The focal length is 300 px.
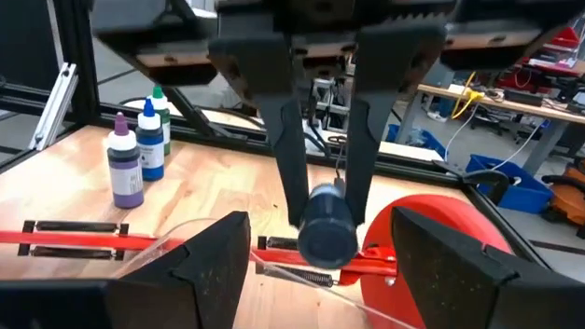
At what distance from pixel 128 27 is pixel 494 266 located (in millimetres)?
144

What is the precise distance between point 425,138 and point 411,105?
671 millimetres

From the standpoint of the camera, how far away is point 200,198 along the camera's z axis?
1.397 ft

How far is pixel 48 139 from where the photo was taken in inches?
18.60

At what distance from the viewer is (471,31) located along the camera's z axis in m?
0.121

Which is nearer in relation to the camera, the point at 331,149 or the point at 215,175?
the point at 215,175

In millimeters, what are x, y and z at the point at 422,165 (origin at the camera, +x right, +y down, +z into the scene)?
(271, 2, 625)

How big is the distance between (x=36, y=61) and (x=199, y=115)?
2911 mm

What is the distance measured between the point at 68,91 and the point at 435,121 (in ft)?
14.504

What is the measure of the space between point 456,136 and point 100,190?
4218 mm

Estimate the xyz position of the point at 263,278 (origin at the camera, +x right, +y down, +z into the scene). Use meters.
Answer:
(-0.031, 0.123, 0.324)

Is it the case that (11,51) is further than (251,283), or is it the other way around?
(11,51)

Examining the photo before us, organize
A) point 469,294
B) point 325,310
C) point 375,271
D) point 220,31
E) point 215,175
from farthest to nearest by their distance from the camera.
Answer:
point 215,175 > point 325,310 > point 375,271 > point 220,31 > point 469,294

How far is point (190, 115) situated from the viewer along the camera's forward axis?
551 mm

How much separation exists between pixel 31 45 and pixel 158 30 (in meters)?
3.269

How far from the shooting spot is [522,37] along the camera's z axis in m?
0.118

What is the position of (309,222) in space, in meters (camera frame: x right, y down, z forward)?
(0.006, 0.021, 0.111)

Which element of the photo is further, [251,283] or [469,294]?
[251,283]

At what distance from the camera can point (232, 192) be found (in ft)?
1.488

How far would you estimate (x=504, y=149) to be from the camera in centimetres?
367.7

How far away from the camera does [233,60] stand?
11.4 cm

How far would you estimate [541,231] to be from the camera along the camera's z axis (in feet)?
7.337

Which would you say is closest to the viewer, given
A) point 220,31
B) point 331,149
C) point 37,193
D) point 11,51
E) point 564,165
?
point 220,31
